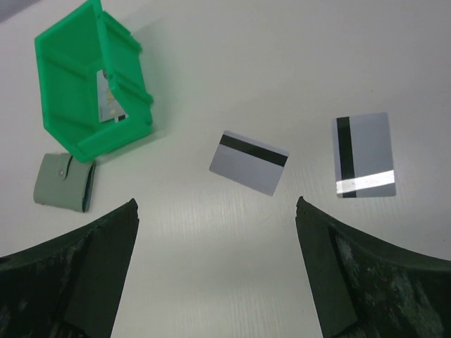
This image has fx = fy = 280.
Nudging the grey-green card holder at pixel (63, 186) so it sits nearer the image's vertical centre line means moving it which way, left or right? right
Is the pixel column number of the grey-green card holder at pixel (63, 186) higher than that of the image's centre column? no
